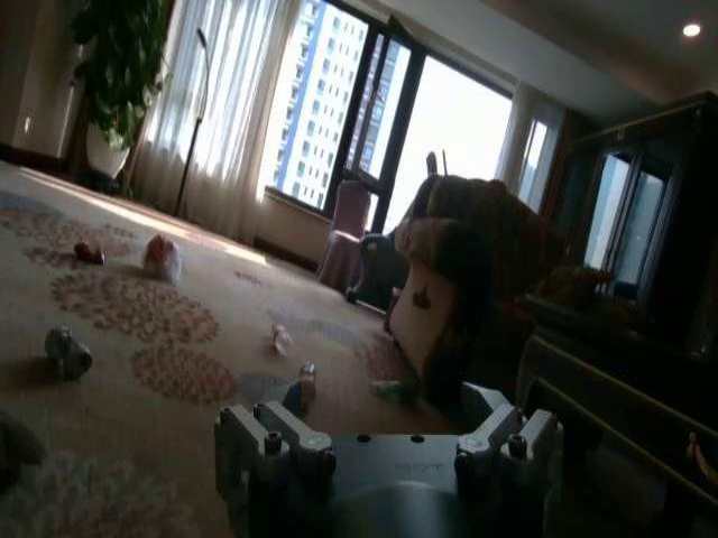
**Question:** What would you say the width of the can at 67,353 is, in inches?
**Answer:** 3.2 inches

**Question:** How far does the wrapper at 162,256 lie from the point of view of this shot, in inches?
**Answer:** 68.2 inches

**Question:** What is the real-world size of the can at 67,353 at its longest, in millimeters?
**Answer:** 122 millimeters

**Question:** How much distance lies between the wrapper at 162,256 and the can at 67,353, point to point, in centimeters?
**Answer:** 93.9 centimeters

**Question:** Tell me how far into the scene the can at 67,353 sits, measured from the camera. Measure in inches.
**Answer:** 33.7 inches

